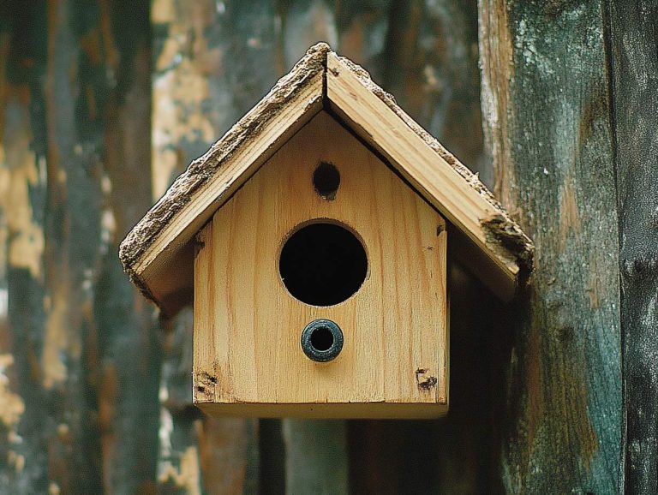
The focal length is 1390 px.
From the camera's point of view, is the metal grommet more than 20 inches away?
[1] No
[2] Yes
2
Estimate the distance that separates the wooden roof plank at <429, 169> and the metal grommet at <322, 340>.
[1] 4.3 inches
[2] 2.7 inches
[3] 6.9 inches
1
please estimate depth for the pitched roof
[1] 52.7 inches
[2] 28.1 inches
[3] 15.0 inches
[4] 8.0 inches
2
